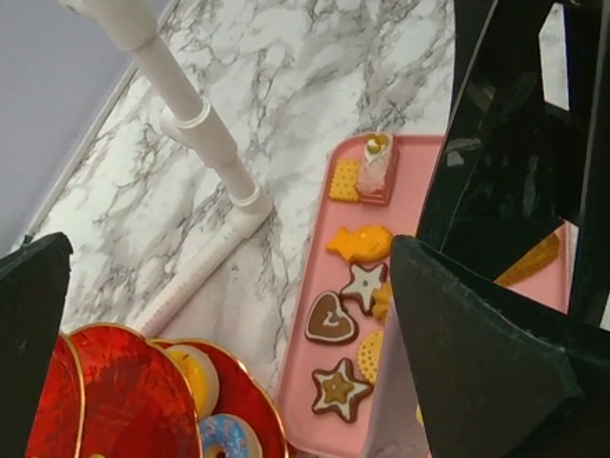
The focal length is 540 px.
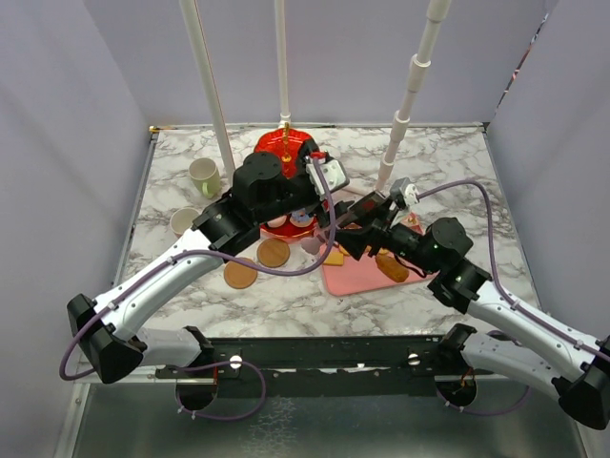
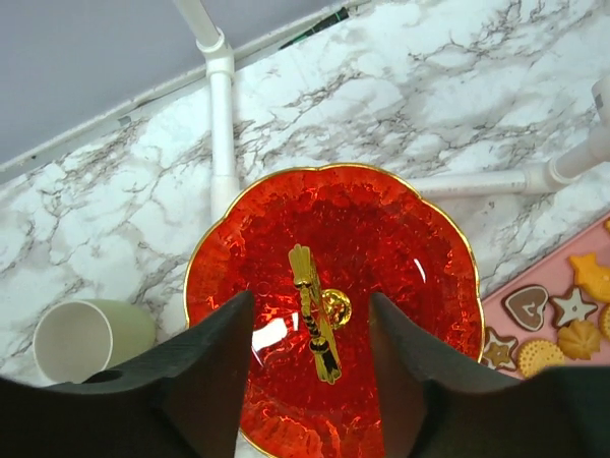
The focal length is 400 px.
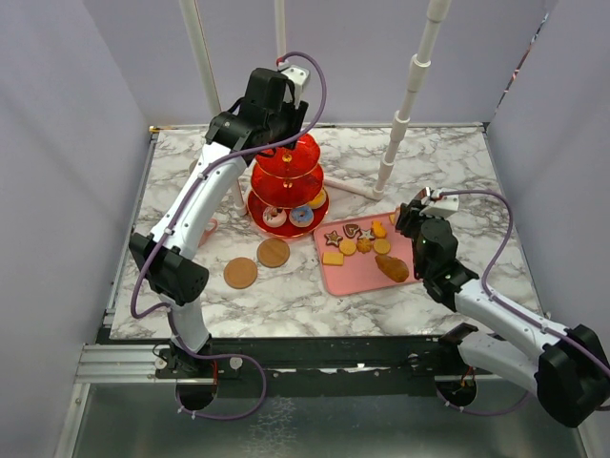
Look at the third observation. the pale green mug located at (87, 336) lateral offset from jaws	left: 0.248 m
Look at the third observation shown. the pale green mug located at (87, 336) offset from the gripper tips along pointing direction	0.116 m
